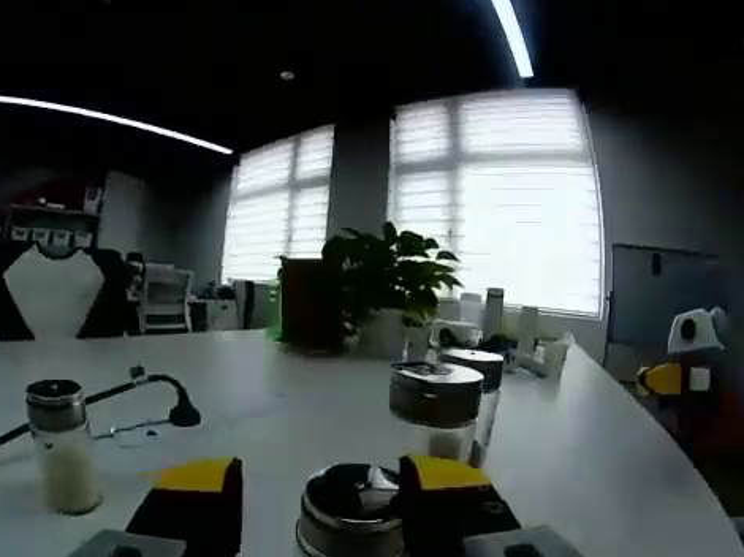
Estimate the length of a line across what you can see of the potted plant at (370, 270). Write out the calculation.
Actual span ≈ 36.7 cm
Edge pixels: (331, 237), (430, 321)
Apparent span = √((430 - 331)² + (321 - 237)²) = 130 px
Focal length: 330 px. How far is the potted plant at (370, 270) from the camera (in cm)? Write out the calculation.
Depth = focal length · actual span / apparent span = 330 · 36.7 / 130 = 93.2 cm
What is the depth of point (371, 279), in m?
0.887
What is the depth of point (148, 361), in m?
0.598
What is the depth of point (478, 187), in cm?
224.8
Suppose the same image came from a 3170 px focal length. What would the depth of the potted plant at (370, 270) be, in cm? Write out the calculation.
Depth = focal length · actual span / apparent span = 3170 · 36.7 / 130 = 894.9 cm
